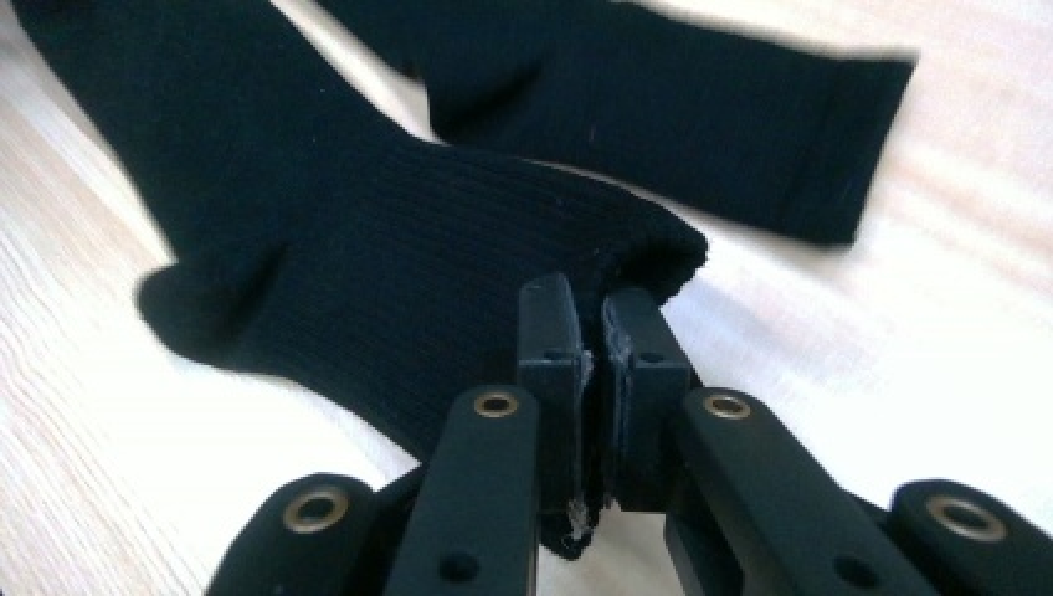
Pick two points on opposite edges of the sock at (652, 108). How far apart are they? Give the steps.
Actual size: about 17.2 cm
Endpoints: (379, 52), (878, 155)
Apparent size = sqrt((878 - 379)^2 + (155 - 52)^2) = 510 px
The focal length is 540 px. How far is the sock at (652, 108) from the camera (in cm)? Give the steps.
Depth = focal length * actual size / apparent size = 540 * 17.2 / 510 = 18.2 cm
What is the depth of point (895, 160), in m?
0.16
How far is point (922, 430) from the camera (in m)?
0.13
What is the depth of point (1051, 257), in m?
0.14
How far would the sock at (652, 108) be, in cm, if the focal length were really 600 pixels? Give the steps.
Depth = focal length * actual size / apparent size = 600 * 17.2 / 510 = 20.2 cm
